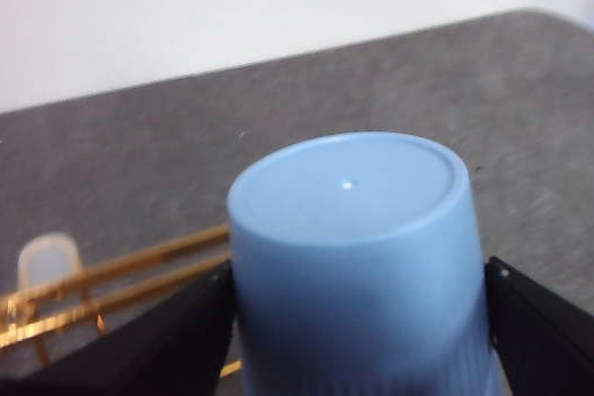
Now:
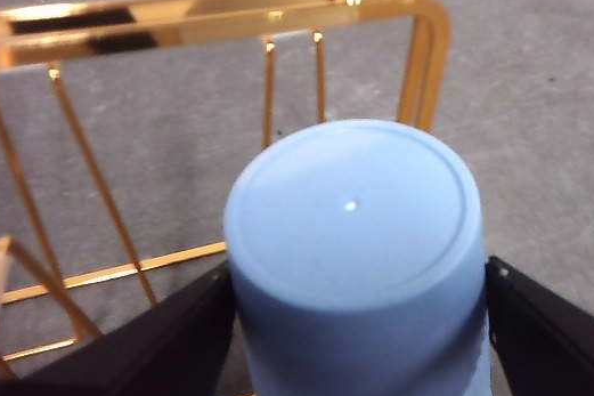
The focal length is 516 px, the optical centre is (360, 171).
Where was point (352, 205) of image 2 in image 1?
moved
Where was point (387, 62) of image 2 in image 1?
hidden
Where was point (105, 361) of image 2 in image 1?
on the gripper
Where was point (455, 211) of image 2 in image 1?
moved
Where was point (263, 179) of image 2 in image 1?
moved
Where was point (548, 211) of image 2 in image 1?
hidden
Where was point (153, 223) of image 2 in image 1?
hidden
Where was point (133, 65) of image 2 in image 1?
[95, 203]
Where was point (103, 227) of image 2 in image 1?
hidden
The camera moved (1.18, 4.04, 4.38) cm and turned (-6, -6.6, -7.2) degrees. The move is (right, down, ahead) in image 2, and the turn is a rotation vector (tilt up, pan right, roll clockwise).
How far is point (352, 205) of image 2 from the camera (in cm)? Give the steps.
In image 1: it moved, so can't triangulate
Depth by eye ≈ 10.8 cm
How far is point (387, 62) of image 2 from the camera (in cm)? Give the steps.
In image 1: hidden, so can't triangulate
Depth by eye ≈ 44.9 cm
